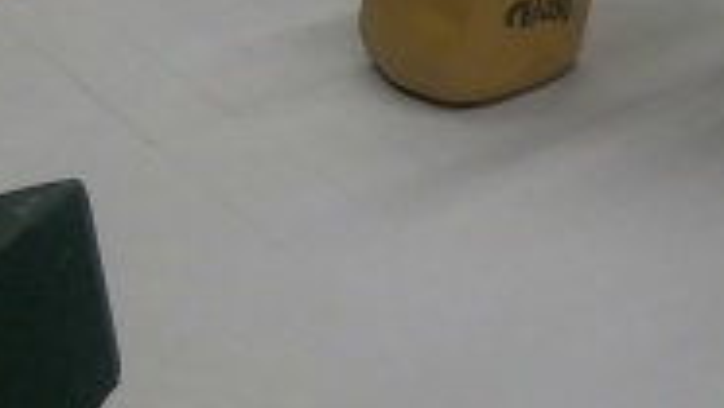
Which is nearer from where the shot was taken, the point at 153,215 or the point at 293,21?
the point at 153,215

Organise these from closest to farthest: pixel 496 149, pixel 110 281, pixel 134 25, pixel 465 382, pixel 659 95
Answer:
pixel 465 382 → pixel 110 281 → pixel 496 149 → pixel 659 95 → pixel 134 25

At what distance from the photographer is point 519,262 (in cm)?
22.5

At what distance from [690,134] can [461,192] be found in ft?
0.29

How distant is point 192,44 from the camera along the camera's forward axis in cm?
34.5

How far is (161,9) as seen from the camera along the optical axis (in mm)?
374

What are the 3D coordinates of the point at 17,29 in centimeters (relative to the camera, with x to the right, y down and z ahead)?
(-13.2, -6.7, 35.7)

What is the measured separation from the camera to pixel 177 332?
8.19 inches

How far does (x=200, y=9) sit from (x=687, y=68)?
0.660 feet

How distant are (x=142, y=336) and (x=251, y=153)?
0.09 m

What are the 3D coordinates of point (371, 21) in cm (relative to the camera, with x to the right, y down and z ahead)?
(0.5, -6.4, 30.5)

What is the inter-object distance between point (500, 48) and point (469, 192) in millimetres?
59

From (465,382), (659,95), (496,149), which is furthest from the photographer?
(659,95)

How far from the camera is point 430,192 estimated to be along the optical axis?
25.4 cm

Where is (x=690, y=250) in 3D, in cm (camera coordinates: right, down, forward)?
(9.2, 1.3, 22.7)

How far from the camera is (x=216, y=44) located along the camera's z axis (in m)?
0.34

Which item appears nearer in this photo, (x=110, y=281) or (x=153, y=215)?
(x=110, y=281)

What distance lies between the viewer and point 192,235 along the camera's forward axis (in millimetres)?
241

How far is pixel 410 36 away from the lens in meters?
0.29

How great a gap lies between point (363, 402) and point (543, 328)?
4.9cm

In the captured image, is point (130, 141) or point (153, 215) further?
point (130, 141)

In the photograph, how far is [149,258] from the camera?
0.23m

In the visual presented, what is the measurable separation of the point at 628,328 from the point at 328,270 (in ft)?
0.26
